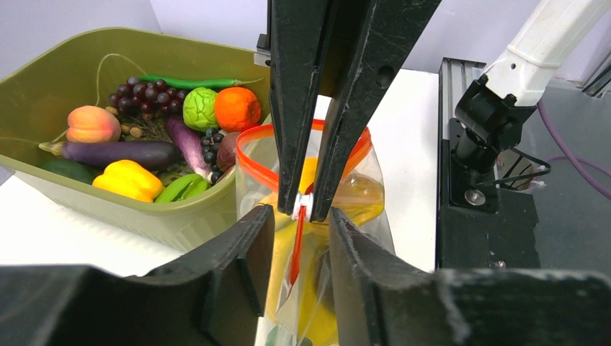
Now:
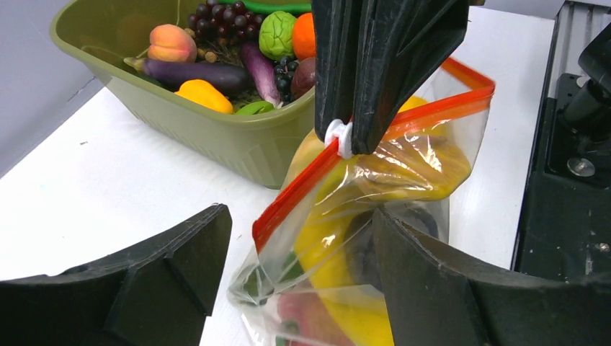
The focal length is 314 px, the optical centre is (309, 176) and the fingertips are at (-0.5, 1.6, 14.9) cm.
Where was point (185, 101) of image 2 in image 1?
[109, 194]
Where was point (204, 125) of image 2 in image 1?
[132, 213]
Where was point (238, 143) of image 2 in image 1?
[168, 225]
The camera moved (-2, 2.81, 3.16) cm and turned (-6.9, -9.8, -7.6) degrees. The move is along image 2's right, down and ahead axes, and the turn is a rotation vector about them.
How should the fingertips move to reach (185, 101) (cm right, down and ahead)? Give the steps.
Same point in image 1: (109, 194)
Lens distortion: small
Without the rotation = (109, 194) rotated by (6.9, 9.8, 7.6) degrees = (179, 135)
Disparity in y = 135 - 101 = 34 px
Pixels from centre = 135 - 176 = -41 px
Depth = (focal length * move down - pixels from centre * move ahead) / disparity = (314 * 2.81 - (-41) * 3.16) / 34 = (882.34 - (-129.56)) / 34 = 1011.9 / 34 = 29.8 cm
Right of the camera: about -11.9 cm
Down from the camera: about -7.1 cm
Offset = (right, down, depth) - fingertips = (-11.9, -7.1, 29.8) - (-0.5, 1.6, 14.9) = (-11.4, -8.7, 14.9) cm
Between the fingers? no
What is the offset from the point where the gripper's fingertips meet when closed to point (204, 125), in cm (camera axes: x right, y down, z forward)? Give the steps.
Same point in image 1: (132, 213)
Lens distortion: small
Without the rotation = (132, 213) rotated by (6.9, 9.8, 7.6) degrees = (197, 155)
Disparity in y = 155 - 125 = 30 px
Pixels from centre = 155 - 176 = -21 px
Depth = (focal length * move down - pixels from centre * move ahead) / disparity = (314 * 2.81 - (-21) * 3.16) / 30 = (882.34 - (-66.36)) / 30 = 948.7 / 30 = 31.6 cm
Right of the camera = (x - centre x) * depth / focal length = (204 - 309) * 31.6 / 314 = -10.6 cm
Down from the camera = (y - centre y) * depth / focal length = (125 - 176) * 31.6 / 314 = -5.1 cm
Offset = (right, down, depth) - fingertips = (-10.6, -5.1, 31.6) - (-0.5, 1.6, 14.9) = (-10.1, -6.7, 16.7) cm
Between the fingers? no
